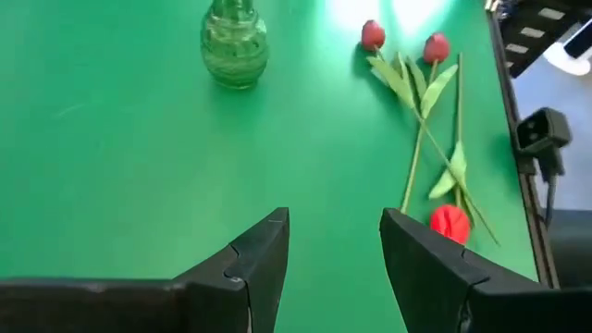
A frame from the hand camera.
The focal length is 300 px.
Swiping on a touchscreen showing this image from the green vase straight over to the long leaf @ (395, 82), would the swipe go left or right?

right

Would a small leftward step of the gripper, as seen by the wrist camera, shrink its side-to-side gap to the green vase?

yes

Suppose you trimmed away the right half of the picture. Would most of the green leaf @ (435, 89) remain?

no

